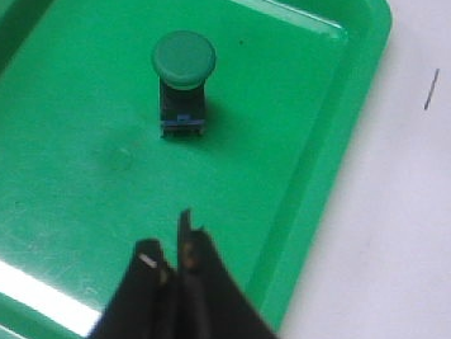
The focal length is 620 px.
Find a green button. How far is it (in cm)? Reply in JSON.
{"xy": [183, 53], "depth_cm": 36.6}
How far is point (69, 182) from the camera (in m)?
0.406
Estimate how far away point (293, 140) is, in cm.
42.3
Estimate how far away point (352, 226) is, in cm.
39.6
